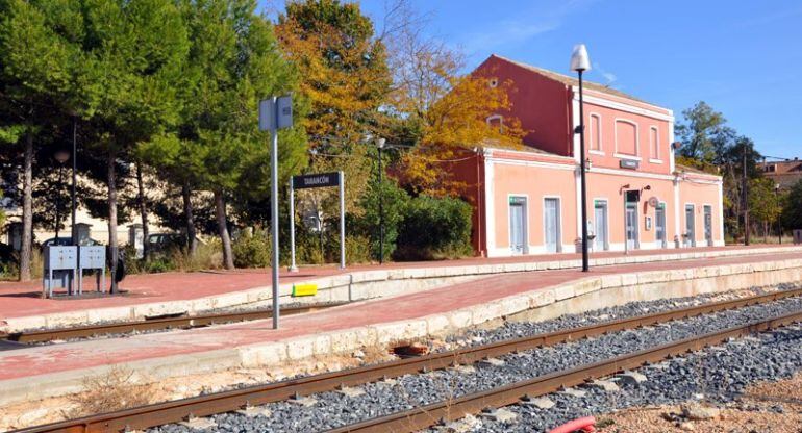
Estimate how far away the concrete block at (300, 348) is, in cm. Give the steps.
Edge pixels: (287, 344), (314, 344)
Actual span: about 32.0 cm
Span in pixels = 314 - 287 = 27 px
Focal length: about 720 px
Depth = focal length * actual span / span in pixels = 720 * 32.0 / 27 = 853.3 cm
